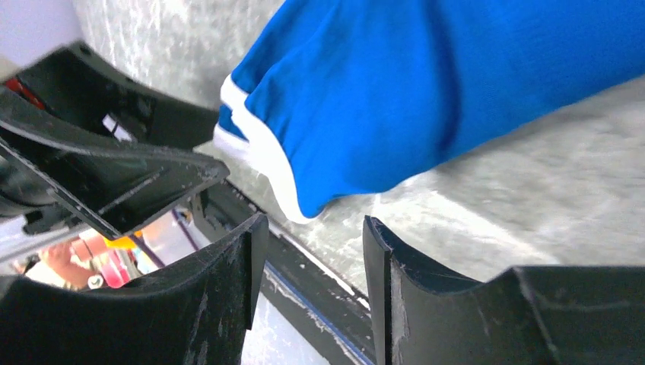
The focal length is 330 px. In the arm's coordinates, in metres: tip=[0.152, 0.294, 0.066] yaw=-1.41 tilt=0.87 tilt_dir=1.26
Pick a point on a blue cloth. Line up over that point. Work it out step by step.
Blue cloth: pixel (386, 83)
Going straight down, the gripper lands at: (363, 195)
Error right in the picture: about 0.007 m
Error up in the picture: about 0.058 m
Picture right, in the arm's axes = (cos(yaw), sin(yaw)) = (cos(-1.41), sin(-1.41)) = (0.160, -0.987)
Picture up, in the arm's axes = (-sin(yaw), cos(yaw)) = (0.987, 0.160)
Move = error right * picture right + error up * picture up = 0.007 * (0.160, -0.987) + 0.058 * (0.987, 0.160) = (0.058, 0.002) m
New position = tip + move = (0.152, 0.294) + (0.058, 0.002) = (0.210, 0.296) m
Distance to move = sqrt(0.058^2 + 0.002^2) = 0.058 m
Already lined up (within 0.02 m)? 0.058 >= 0.02, so no
